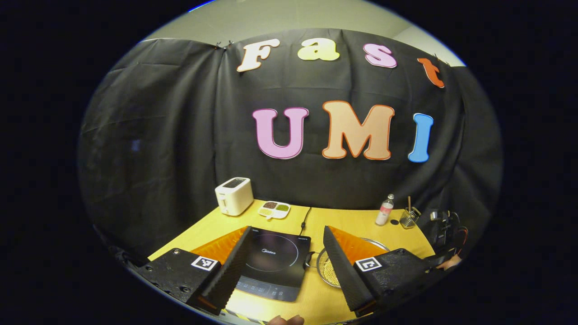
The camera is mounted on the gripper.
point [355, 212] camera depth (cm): 68.2
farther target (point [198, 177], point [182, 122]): point [198, 177]
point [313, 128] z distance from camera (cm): 64.5
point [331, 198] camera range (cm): 73.8
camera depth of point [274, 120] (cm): 68.3
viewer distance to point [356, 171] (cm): 65.4
